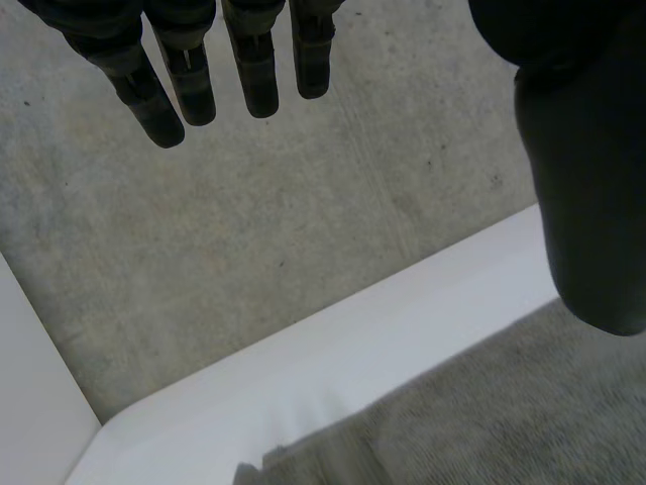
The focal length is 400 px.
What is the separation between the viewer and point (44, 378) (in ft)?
1.736

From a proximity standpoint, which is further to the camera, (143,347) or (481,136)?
(481,136)

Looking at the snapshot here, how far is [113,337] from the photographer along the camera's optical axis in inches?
24.01

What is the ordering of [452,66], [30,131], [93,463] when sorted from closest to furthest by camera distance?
[93,463], [30,131], [452,66]

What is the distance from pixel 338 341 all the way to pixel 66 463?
14.36 inches

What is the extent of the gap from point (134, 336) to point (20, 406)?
0.173m

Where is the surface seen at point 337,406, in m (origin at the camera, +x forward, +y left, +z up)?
(0.357, -0.012, -0.145)

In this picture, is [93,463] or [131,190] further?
[131,190]

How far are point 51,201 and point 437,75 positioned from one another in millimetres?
649

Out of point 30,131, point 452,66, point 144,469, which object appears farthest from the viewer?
point 452,66

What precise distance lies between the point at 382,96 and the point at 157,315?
512 millimetres

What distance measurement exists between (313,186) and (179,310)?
0.962 feet

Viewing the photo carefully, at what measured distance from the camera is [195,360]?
25.09 inches

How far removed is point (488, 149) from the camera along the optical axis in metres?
0.715

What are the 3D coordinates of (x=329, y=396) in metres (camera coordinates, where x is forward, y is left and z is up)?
(0.380, -0.005, -0.145)

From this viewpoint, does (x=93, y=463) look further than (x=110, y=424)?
No

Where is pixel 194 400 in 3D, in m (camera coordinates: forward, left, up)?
(0.521, 0.171, -0.204)

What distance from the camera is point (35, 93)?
0.563m

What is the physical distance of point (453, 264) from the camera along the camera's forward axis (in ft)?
2.003

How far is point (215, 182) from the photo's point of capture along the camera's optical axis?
622 mm

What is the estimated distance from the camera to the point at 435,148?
0.694 metres

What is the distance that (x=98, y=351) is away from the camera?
60.7 cm

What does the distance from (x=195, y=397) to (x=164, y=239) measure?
0.241 meters
